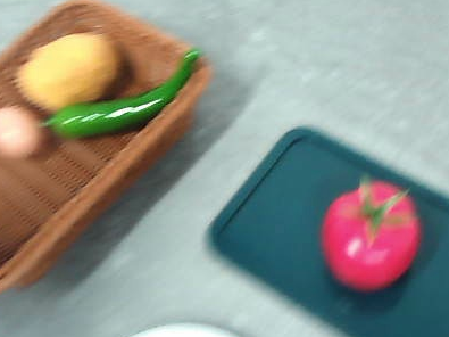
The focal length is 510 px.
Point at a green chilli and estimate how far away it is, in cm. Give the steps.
Location: (121, 108)
Endpoints: (62, 135), (190, 76)
Apparent size = √((190 - 62)² + (135 - 76)²) = 141 px
True size ≈ 13.8 cm
Distance from the camera = focal length · true size / apparent size = 510 · 13.8 / 141 = 49.9 cm
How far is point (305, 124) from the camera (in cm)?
51.6
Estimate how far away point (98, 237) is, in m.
0.476
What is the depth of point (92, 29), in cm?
52.1
